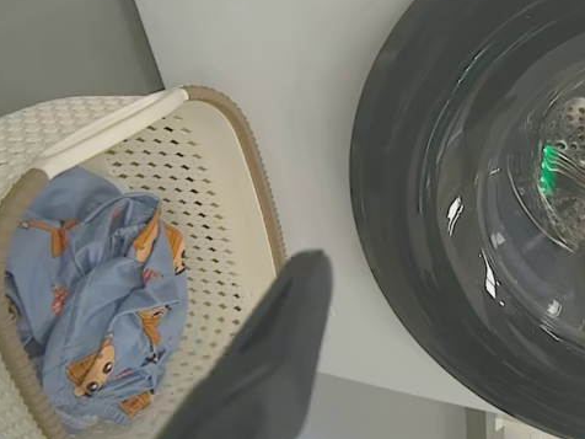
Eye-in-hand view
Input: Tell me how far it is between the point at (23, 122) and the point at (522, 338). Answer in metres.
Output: 0.414 m
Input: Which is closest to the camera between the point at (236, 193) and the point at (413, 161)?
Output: the point at (413, 161)
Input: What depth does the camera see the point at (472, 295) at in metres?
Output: 0.513 m
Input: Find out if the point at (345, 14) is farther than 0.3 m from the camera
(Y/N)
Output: Y
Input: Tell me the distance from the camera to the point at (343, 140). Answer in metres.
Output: 0.511 m
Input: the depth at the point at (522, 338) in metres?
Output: 0.518 m
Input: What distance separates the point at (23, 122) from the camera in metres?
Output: 0.448 m
